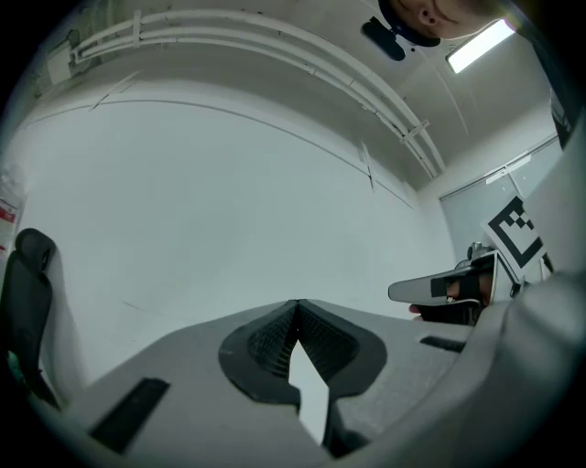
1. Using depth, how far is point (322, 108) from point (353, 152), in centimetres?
approx. 67.2 cm
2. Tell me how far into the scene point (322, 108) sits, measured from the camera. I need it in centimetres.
approx. 123.2 cm
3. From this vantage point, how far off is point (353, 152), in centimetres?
approx. 115.7 cm
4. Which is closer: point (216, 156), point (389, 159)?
point (216, 156)
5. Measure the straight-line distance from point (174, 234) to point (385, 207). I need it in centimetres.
approx. 136.8 cm
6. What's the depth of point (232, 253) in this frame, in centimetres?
approx. 49.8 cm
